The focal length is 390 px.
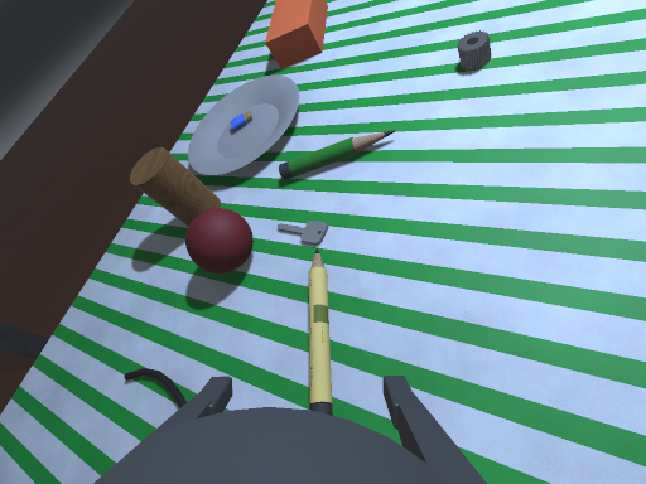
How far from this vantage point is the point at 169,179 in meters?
0.357

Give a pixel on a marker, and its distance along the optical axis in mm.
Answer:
(319, 339), 266 mm

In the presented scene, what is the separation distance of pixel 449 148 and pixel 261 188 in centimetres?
18.5

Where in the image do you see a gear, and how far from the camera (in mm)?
(475, 49), 335 mm

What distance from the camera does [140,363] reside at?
34.8 centimetres

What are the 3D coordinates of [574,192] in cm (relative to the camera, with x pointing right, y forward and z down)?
(16.3, 25.4, -3.2)

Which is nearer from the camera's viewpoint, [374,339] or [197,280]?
[374,339]

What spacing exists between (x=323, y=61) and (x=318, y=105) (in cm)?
7.9

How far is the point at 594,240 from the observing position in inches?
9.21

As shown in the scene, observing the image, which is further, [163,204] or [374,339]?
[163,204]

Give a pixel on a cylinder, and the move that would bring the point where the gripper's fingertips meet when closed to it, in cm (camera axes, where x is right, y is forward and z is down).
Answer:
(172, 185), offset (-13.3, 19.7, -11.3)

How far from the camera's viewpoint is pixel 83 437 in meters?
0.333

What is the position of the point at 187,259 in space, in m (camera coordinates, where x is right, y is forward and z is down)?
(-0.136, 0.393, 0.017)

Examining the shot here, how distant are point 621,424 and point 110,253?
0.484 m

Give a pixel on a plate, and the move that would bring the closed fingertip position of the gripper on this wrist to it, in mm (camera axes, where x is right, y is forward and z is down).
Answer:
(242, 144), offset (-85, 282, -172)

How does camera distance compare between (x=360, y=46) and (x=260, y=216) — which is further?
(x=360, y=46)

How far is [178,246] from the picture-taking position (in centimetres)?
41.0

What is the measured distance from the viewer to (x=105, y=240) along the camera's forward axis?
2.158 metres

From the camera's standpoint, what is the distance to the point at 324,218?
33.9 centimetres

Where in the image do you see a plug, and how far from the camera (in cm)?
(240, 120), 45.8 cm

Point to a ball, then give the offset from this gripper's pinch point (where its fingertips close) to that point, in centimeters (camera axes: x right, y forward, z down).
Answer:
(218, 241), offset (-7.7, 14.8, -6.1)

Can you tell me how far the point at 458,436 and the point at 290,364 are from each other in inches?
4.72

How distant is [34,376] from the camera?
0.406 meters
